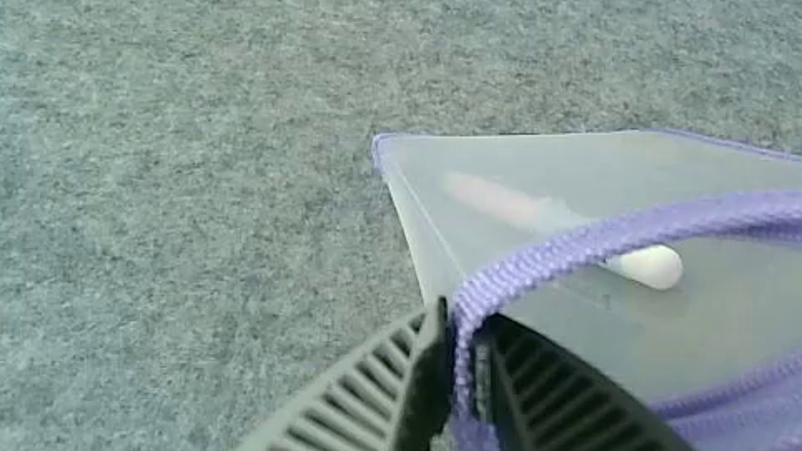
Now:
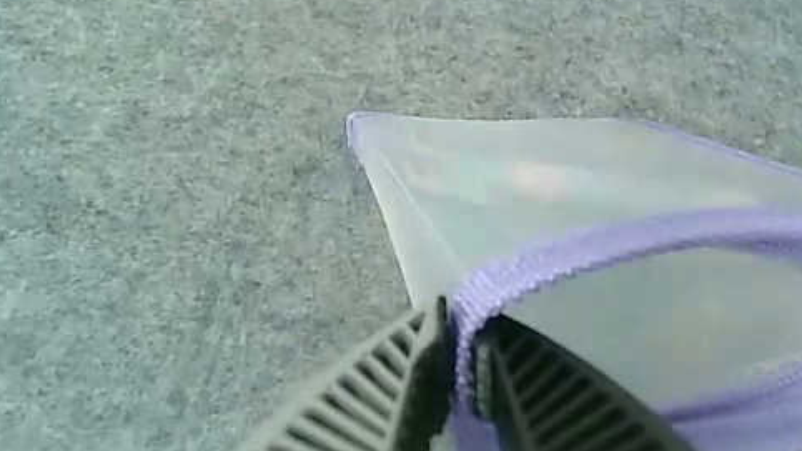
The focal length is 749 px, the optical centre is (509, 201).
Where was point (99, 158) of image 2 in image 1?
[113, 207]
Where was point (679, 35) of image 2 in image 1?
[674, 52]
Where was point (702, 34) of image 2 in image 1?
[697, 48]
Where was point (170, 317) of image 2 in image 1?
[188, 355]
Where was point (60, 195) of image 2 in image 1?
[76, 245]
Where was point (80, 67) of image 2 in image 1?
[93, 125]
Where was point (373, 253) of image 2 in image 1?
[389, 278]
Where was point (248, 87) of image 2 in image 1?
[257, 130]
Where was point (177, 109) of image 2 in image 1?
[188, 156]
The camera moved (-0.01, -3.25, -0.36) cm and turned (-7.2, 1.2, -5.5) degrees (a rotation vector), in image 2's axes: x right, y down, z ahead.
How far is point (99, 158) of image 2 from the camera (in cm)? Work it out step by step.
Match in image 1: (113, 207)
Lens distortion: small
With the camera's turn undone = (113, 207) rotated by (7.2, -1.2, 5.5) degrees = (94, 72)
Disparity in y = 72 - 158 = -86 px
Pixels from centre = 72 - 201 = -129 px
Depth = (focal length × move down - pixels from centre × move ahead) / disparity = (749 × (-3.25) - (-129) × (-0.36)) / (-86) = (-2434.25 - 46.44) / (-86) = -2480.69 / (-86) = 28.8 cm
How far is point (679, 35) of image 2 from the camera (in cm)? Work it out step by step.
Match in image 1: (674, 52)
Lens distortion: small
With the camera's turn undone = (674, 52) rotated by (7.2, -1.2, 5.5) degrees = (681, -31)
Disparity in y = -31 - 35 = -66 px
Pixels from centre = -31 - 201 = -232 px
Depth = (focal length × move down - pixels from centre × move ahead) / disparity = (749 × (-3.25) - (-232) × (-0.36)) / (-66) = (-2434.25 - 83.52) / (-66) = -2517.77 / (-66) = 38.1 cm
